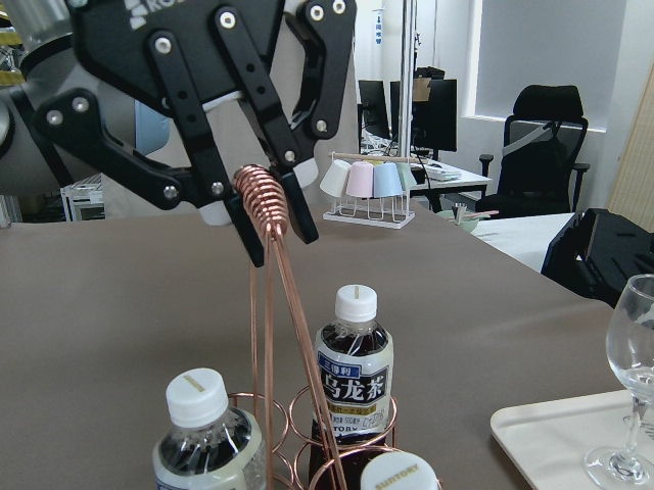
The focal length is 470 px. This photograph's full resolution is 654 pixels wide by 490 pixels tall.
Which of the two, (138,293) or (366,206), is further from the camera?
(366,206)

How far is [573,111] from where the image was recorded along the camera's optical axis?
3019 millimetres

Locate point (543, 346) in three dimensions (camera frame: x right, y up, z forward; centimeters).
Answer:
(30.9, -14.9, 68.0)

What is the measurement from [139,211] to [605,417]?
1809 millimetres

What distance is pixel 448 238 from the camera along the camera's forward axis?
114.8 centimetres

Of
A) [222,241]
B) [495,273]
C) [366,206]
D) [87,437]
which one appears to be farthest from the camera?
[366,206]

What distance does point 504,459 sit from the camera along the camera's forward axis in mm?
480

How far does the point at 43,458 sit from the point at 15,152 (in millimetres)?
332

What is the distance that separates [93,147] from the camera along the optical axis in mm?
182

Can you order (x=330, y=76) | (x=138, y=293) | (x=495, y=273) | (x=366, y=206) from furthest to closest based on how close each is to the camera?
1. (x=366, y=206)
2. (x=495, y=273)
3. (x=138, y=293)
4. (x=330, y=76)

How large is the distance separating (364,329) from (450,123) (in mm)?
1984

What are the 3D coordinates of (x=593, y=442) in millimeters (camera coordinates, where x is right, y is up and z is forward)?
(279, -210, 497)

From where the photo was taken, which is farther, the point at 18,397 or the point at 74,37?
the point at 18,397

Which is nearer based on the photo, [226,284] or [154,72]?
[154,72]

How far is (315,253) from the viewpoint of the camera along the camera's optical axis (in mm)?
1062

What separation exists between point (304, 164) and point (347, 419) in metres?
0.219

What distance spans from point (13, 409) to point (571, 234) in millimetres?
1024

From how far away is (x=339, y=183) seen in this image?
125.0 cm

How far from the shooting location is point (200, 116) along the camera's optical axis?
19.0 cm

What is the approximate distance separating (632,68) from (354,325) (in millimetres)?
3206

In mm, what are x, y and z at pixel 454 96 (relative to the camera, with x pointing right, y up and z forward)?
(562, 657, 2108)

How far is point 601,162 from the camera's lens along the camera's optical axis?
9.936 ft

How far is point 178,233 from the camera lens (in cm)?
121.8
